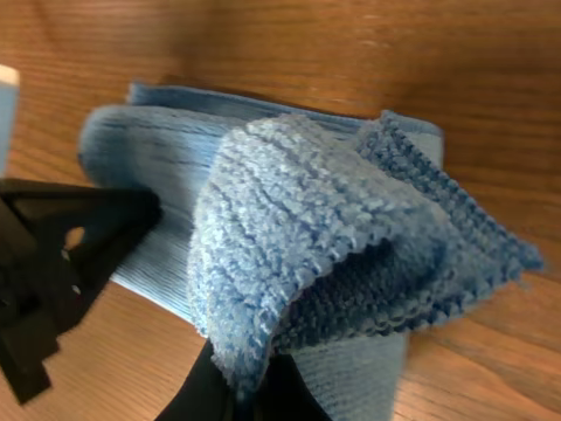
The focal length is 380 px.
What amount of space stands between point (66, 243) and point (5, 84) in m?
0.068

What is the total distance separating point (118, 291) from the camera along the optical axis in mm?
228

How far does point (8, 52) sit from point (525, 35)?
0.343 meters

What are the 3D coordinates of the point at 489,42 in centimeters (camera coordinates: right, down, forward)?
(8.4, -6.8, 16.1)

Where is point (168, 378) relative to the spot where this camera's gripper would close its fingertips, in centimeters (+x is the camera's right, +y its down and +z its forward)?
(-5.4, 6.2, 11.7)

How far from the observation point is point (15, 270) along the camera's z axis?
12.4 cm

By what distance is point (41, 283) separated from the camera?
13.3cm

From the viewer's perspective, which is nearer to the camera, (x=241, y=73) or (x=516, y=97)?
(x=516, y=97)

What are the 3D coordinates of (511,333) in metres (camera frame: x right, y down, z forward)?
(0.088, 0.047, 0.154)

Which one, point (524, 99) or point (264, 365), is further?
point (524, 99)

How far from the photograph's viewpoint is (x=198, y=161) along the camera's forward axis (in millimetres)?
191

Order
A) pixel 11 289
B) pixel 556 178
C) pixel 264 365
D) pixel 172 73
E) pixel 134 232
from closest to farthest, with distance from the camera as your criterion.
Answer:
1. pixel 264 365
2. pixel 11 289
3. pixel 556 178
4. pixel 134 232
5. pixel 172 73

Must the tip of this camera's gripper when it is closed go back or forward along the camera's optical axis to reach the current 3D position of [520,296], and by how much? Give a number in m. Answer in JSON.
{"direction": "forward", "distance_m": 0.059}

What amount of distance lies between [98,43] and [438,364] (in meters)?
0.270

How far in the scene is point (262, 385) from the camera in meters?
0.062

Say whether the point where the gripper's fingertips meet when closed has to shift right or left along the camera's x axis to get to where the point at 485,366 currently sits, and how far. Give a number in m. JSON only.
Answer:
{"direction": "right", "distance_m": 0.090}

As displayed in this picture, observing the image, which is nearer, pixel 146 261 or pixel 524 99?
pixel 524 99

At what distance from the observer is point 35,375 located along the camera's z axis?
5.42 inches

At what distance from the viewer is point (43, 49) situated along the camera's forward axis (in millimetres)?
266

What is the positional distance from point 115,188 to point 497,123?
177 mm

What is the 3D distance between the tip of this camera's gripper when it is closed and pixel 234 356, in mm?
26

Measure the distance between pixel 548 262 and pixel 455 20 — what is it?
10.4cm

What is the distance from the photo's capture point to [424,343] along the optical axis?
0.540 ft

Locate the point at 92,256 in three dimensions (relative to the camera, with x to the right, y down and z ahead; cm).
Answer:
(-9.7, 2.4, 18.7)

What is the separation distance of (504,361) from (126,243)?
0.177m

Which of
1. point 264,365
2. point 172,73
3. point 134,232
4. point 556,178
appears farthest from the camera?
point 172,73

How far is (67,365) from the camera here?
0.242 m
